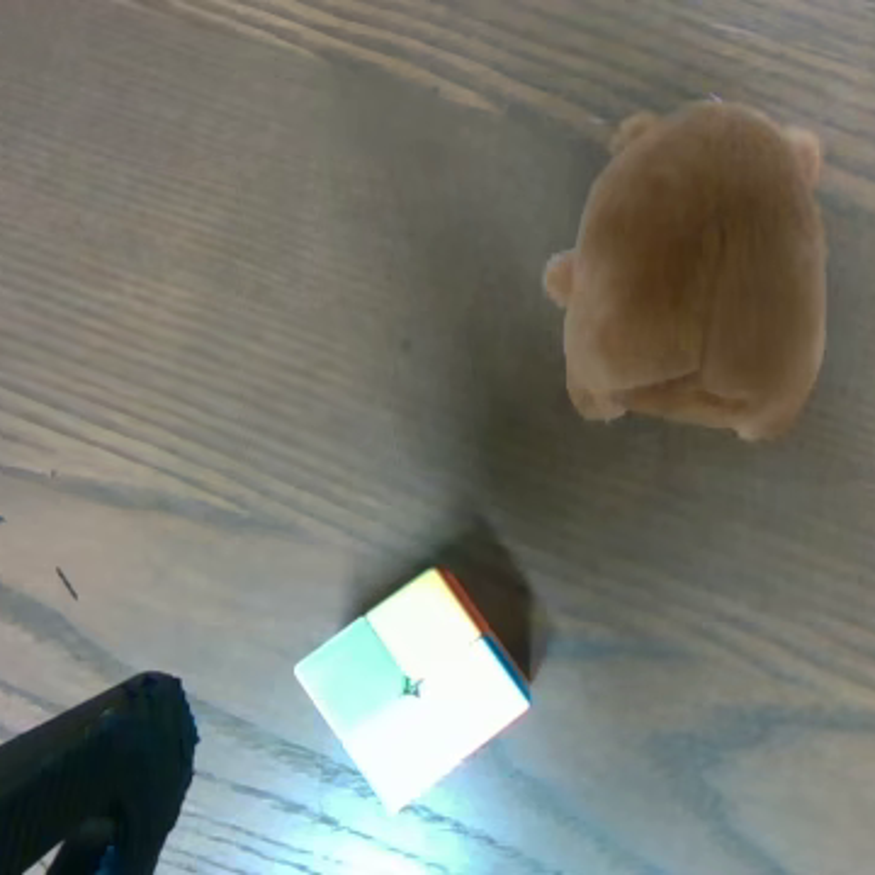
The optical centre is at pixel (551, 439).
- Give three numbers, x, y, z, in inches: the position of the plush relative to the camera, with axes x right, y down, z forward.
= 1.5, -1.8, 8.9
